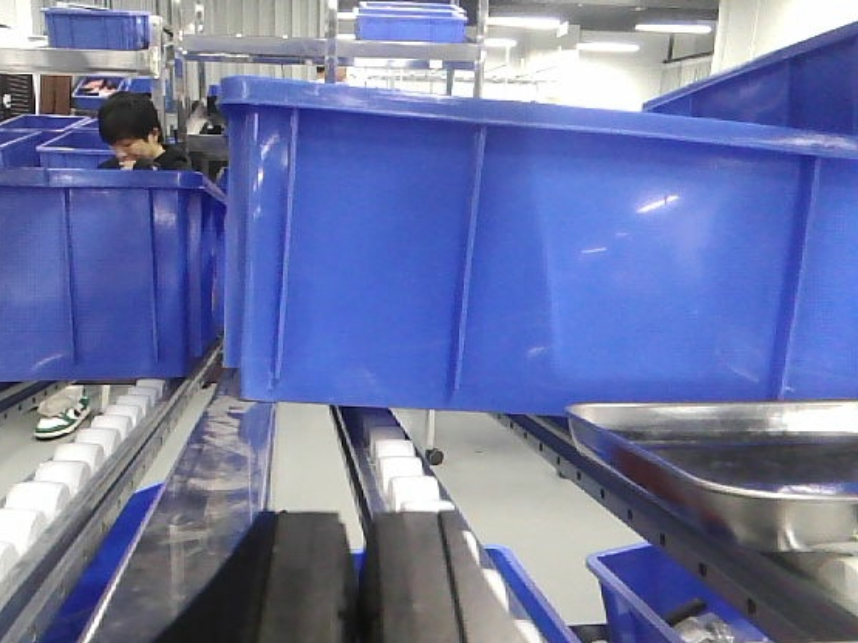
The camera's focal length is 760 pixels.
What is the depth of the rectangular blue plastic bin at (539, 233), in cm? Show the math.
Real span ≈ 16.7 cm
Edges: (532, 411), (545, 106)
Span in pixels = √((545 − 532)² + (411 − 106)²) = 305 px
Distance from the camera = focal length × real span / span in pixels = 760 × 16.7 / 305 = 41.6 cm
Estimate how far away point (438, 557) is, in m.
0.091
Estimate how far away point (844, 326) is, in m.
0.454
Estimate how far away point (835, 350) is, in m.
0.455
